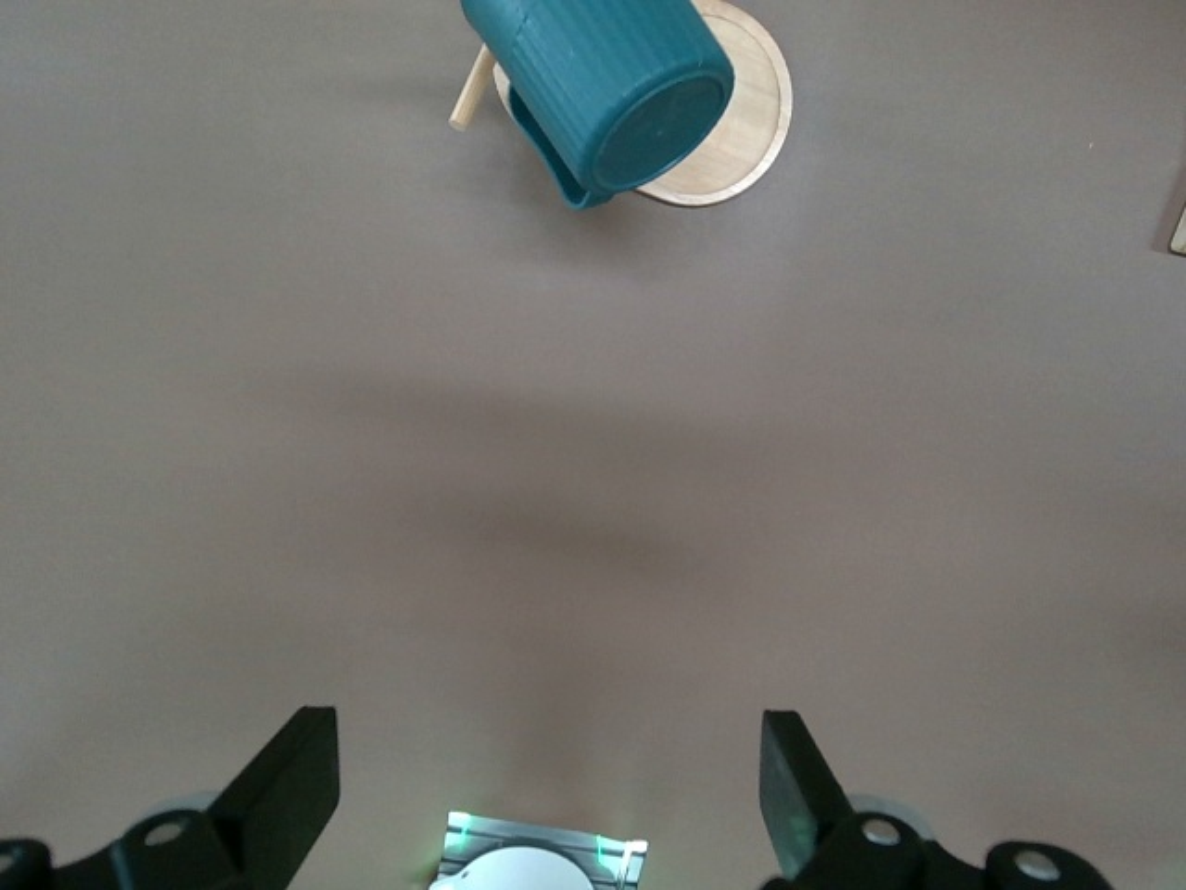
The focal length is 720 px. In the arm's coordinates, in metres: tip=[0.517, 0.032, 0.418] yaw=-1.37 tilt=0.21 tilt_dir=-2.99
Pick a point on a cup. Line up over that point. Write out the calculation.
Cup: at (605, 84)
Going straight down, the gripper lands at: (589, 372)
Offset right in the picture ≈ 0.015 m
Offset up in the picture ≈ 0.159 m
Picture right, in the arm's axes = (cos(yaw), sin(yaw)) = (cos(-1.37), sin(-1.37)) = (0.199, -0.980)
Picture up, in the arm's axes = (-sin(yaw), cos(yaw)) = (0.980, 0.199)
Move = offset right · picture right + offset up · picture up = 0.015 · (0.199, -0.980) + 0.159 · (0.980, 0.199) = (0.159, 0.017) m
New position = tip + move = (0.517, 0.032) + (0.159, 0.017) = (0.676, 0.049) m
Distance to move = √(0.159² + 0.017²) = 0.160 m
Already lined up (within 0.02 m)? 0.160 ≥ 0.02, so no
